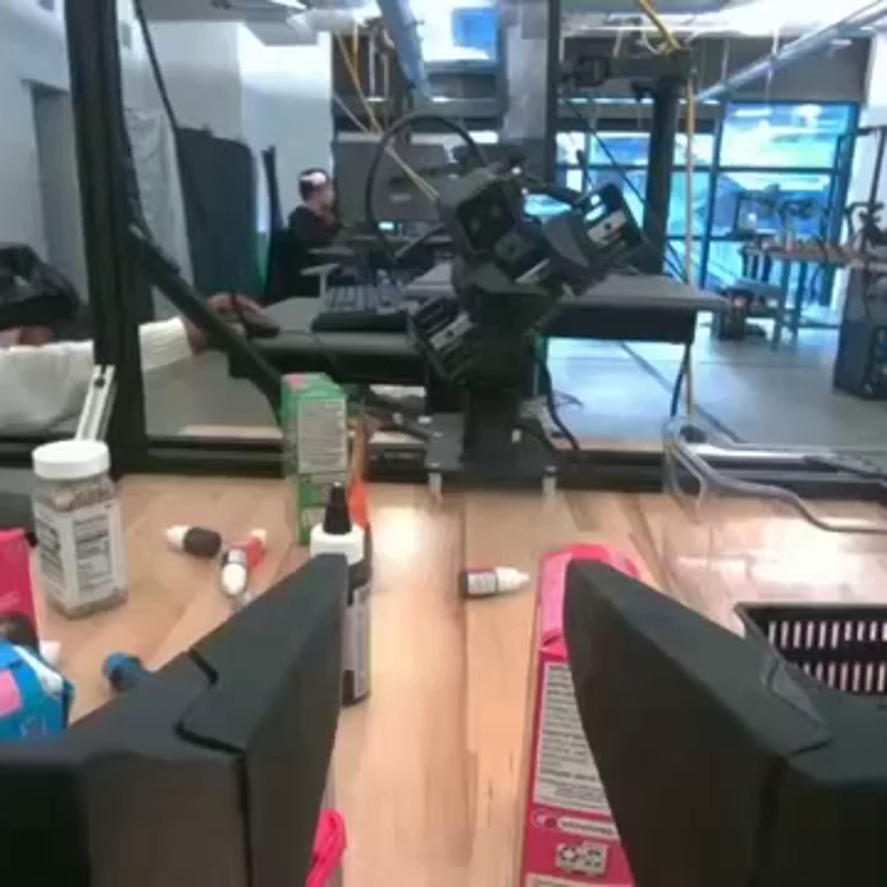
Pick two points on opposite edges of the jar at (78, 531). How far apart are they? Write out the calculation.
Real size ≈ 11.0 cm
Opposite edges: (71, 443), (86, 612)
Size in the image = √((86 − 71)² + (612 − 443)²) = 170 px
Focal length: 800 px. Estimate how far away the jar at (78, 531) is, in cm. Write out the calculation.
Depth = focal length × real size / size in the image = 800 × 11.0 / 170 = 51.8 cm
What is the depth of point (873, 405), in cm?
431.8
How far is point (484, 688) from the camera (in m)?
0.444
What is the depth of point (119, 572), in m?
0.528
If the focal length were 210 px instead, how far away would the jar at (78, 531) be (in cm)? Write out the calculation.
Depth = focal length × real size / size in the image = 210 × 11.0 / 170 = 13.6 cm
